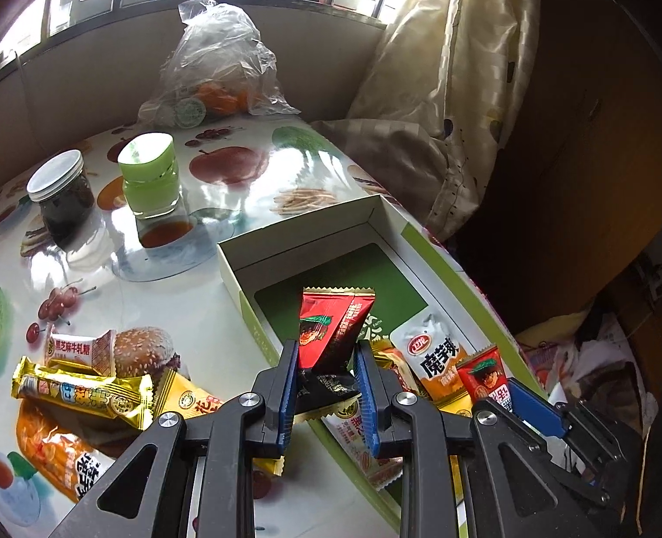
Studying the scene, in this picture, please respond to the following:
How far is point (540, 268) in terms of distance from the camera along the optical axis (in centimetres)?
65.7

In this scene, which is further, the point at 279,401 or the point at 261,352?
the point at 261,352

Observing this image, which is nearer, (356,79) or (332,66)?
(332,66)

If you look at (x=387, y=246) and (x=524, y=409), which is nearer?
(x=524, y=409)

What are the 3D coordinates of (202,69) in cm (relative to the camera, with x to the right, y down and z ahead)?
(-16.8, -26.8, 25.3)

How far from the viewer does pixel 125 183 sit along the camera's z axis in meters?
0.170

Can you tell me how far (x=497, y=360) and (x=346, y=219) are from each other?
16.4 centimetres

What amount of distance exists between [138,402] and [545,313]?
1006mm

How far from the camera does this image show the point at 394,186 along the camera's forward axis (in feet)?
1.783

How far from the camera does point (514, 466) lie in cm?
4.4

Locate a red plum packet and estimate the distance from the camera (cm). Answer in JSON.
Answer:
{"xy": [333, 331], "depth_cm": 11.0}

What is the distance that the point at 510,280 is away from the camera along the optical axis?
0.757m

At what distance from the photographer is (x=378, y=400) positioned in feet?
0.256

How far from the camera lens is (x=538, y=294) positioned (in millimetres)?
683

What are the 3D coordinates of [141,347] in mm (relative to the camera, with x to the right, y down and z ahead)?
(-125, 51, 139)

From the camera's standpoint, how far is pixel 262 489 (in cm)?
11.0

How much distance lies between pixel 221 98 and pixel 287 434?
0.412 meters

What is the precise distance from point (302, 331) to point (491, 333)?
0.510ft
